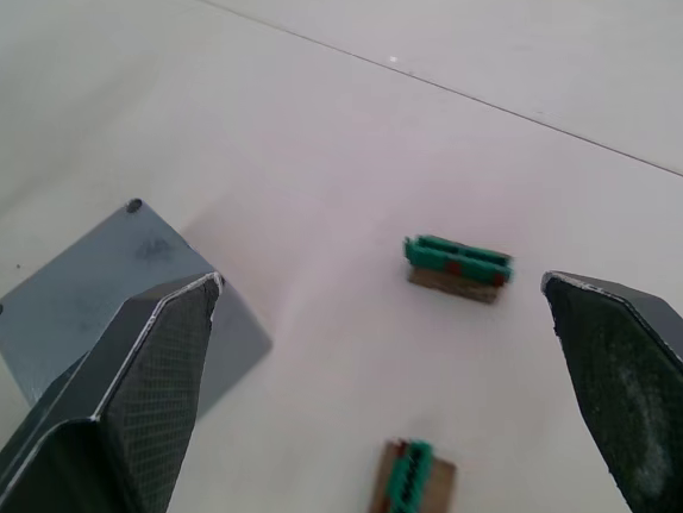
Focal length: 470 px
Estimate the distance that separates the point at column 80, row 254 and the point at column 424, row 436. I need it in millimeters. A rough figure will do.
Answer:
About 158 mm.
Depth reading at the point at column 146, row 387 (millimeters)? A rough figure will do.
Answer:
Approximately 67 mm.
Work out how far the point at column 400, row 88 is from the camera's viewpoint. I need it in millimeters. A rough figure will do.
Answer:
The point at column 400, row 88 sits about 299 mm away.
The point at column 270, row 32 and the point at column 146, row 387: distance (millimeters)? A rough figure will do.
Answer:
I'd say 357 mm.
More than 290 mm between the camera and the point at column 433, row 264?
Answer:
No.
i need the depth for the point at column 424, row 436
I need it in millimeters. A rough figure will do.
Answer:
180 mm, roughly.
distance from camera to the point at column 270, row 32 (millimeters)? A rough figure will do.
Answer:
Somewhere near 365 mm.
